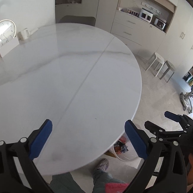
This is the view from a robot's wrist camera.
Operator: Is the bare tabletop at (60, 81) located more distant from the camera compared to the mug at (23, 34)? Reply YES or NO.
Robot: NO.
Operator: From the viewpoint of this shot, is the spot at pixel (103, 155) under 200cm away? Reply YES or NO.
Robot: YES.
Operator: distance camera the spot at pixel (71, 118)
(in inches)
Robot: 10.7in.
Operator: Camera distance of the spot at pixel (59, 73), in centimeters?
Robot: 35.0cm.
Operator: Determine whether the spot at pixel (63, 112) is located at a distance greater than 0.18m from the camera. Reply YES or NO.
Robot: YES.
